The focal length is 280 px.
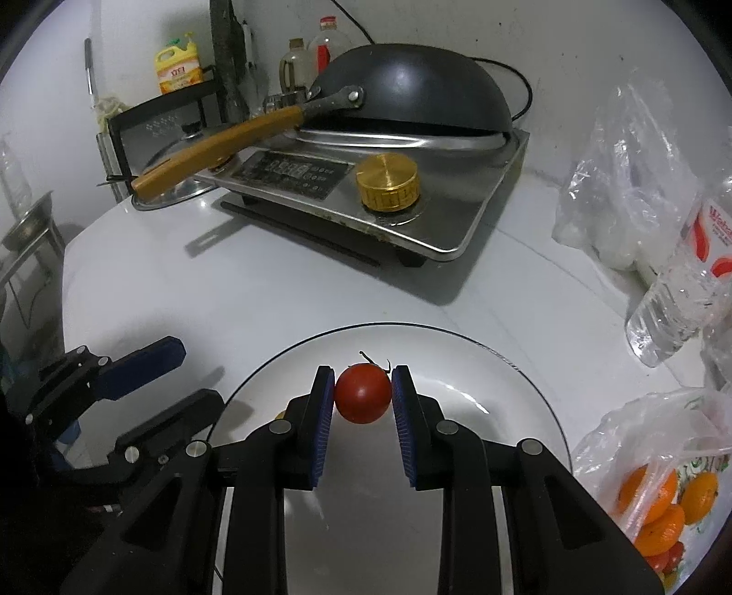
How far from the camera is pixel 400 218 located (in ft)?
0.544

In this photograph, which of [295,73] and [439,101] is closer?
[439,101]

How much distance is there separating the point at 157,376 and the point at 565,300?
30.9cm

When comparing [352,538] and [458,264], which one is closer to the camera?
[352,538]

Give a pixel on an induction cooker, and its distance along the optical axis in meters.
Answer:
[366, 197], 0.163 meters

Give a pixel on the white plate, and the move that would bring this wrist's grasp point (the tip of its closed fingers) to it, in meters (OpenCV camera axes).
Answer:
(513, 389), offset (0.079, 0.011, -0.002)

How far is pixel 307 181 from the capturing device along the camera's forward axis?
0.204 m

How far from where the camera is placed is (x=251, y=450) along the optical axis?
2.60 inches

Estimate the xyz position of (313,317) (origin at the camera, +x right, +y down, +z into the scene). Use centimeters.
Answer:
(-3.5, 1.3, 20.0)

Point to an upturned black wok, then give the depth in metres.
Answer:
(412, 92), 0.233 metres

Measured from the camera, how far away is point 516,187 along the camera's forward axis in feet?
1.197

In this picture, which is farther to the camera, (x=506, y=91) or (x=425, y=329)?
(x=506, y=91)

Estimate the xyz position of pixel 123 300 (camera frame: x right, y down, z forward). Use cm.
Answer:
(-25.1, 0.1, 21.8)

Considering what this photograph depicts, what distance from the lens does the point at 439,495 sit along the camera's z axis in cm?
11.2

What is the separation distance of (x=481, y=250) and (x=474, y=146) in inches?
4.13

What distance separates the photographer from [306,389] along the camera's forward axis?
14.3cm

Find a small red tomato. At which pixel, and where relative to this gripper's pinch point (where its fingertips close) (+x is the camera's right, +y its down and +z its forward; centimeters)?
(364, 392), offset (0.0, 0.2, -1.8)

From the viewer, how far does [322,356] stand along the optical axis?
0.483ft

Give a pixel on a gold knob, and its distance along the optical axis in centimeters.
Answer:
[388, 182], 15.2 centimeters

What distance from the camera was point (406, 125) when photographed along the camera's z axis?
9.57 inches

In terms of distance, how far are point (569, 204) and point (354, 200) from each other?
0.239m

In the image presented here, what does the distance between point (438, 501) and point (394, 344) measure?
0.291ft
